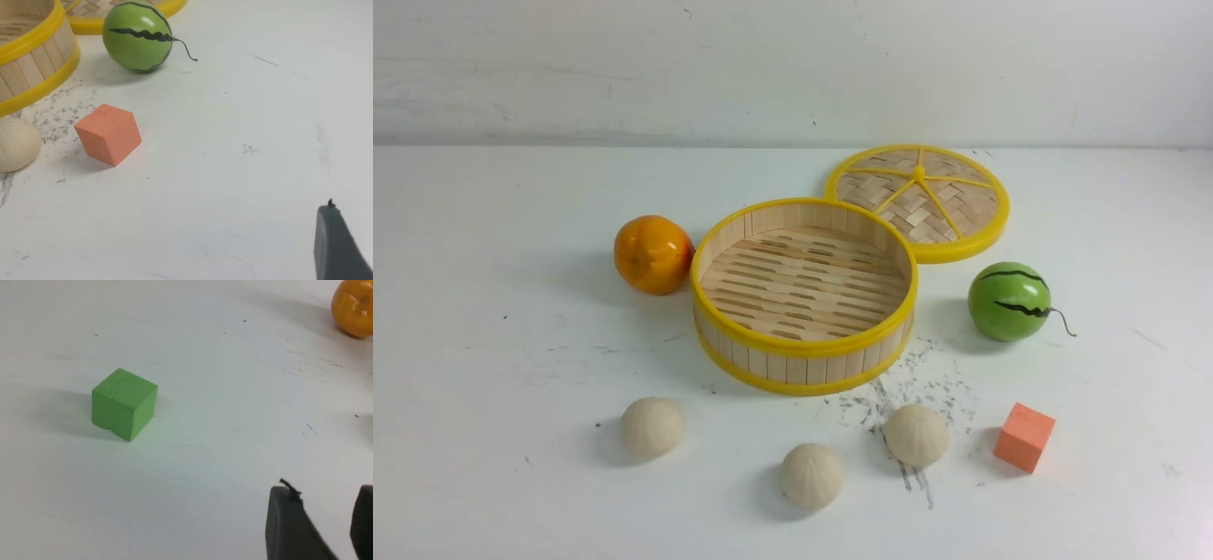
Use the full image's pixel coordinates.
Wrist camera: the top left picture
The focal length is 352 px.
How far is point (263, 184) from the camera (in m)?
0.282
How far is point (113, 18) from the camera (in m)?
0.374
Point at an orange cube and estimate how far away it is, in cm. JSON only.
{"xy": [108, 133], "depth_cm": 29.1}
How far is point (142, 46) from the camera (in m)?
0.377
